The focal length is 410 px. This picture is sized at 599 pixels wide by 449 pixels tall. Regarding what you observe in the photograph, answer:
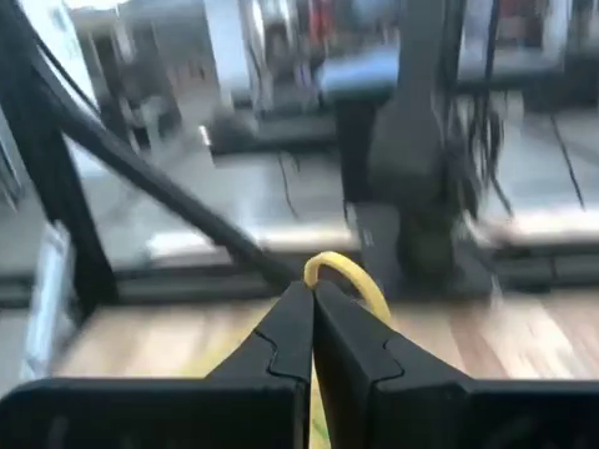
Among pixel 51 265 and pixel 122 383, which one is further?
pixel 51 265

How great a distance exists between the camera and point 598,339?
34.6 centimetres

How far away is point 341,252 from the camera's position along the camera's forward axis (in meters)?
0.507

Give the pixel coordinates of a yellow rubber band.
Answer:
(343, 271)

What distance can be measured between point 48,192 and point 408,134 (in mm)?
351

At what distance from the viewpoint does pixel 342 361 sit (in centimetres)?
7.5

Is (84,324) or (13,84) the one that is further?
(84,324)

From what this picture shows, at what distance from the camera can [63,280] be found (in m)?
0.400

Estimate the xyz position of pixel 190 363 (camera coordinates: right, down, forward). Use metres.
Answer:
(-0.099, 0.126, 0.361)

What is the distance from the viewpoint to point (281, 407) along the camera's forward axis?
0.117ft

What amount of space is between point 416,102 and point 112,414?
0.357 m

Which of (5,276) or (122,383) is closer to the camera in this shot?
(122,383)

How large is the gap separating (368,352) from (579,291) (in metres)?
0.426

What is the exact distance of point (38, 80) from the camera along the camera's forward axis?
1.161 ft

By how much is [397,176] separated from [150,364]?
282 millimetres

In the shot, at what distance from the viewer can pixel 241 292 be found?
0.432 m

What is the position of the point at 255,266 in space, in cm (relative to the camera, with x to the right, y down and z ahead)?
(-4.4, 4.1, 40.1)

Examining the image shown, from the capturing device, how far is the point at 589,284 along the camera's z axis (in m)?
0.405
